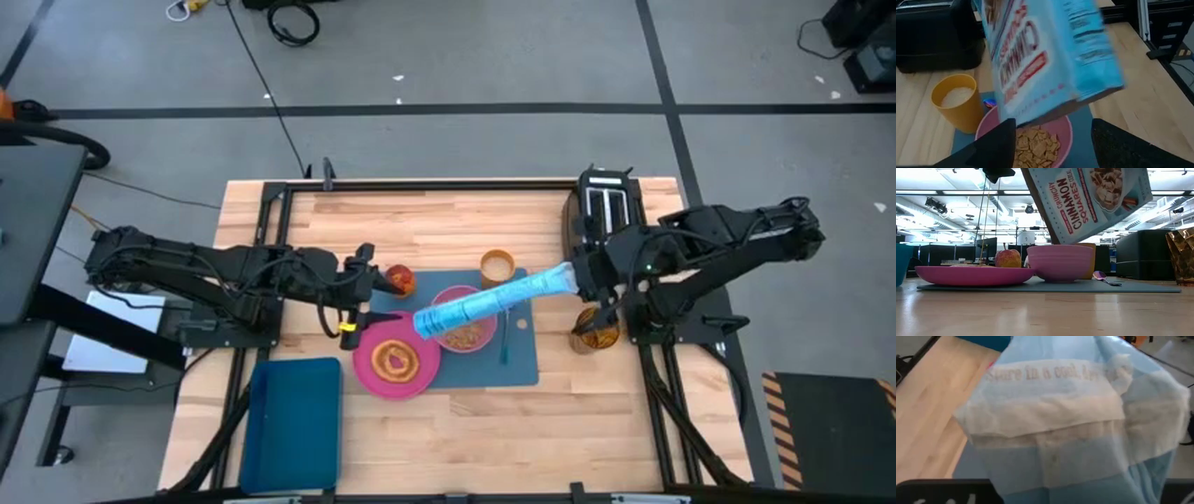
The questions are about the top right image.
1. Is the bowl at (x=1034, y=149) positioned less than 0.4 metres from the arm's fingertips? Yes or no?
Yes
